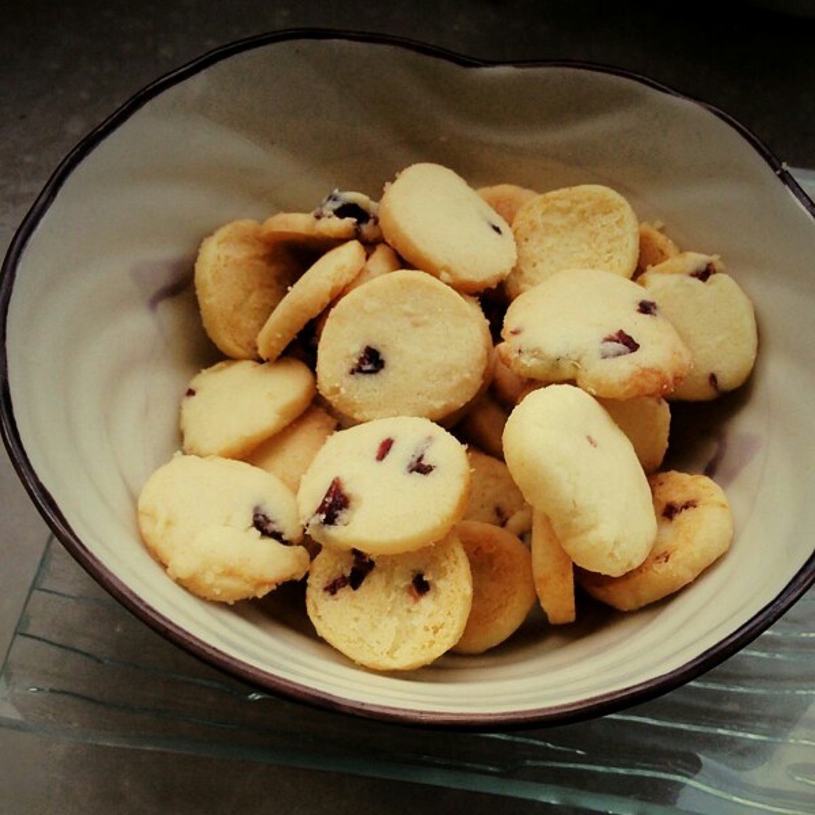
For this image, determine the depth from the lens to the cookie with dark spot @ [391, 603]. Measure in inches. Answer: 16
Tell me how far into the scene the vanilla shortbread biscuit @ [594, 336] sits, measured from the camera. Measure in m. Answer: 0.41
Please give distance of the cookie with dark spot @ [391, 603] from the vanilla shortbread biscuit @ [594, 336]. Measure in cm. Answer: 9
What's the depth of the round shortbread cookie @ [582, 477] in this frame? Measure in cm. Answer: 38
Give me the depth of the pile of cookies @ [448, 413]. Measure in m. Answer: 0.43
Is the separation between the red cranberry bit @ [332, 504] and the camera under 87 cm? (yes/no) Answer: yes
